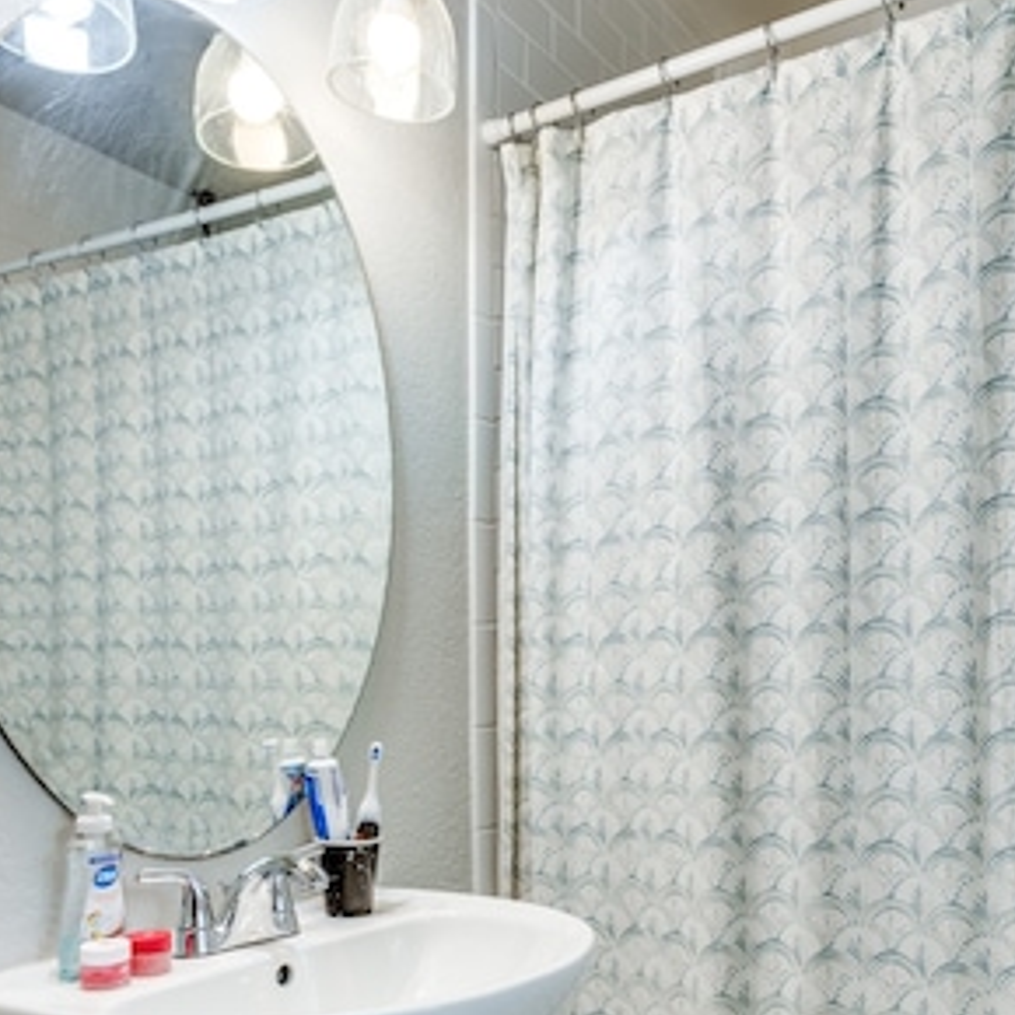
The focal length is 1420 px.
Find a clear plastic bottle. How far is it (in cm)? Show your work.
Location: (89, 883)
Opposite edges: (71, 981), (103, 796)
Apparent size = √((103 − 71)² + (981 − 796)²) = 188 px
Physical size ≈ 14.8 cm
Distance from the camera = focal length × physical size ÷ apparent size = 1420 × 14.8 ÷ 188 = 111.8 cm
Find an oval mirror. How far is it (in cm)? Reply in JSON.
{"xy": [145, 414], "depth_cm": 123.4}
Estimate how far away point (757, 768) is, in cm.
145.5
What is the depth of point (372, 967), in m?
1.301
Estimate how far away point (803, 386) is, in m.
1.410
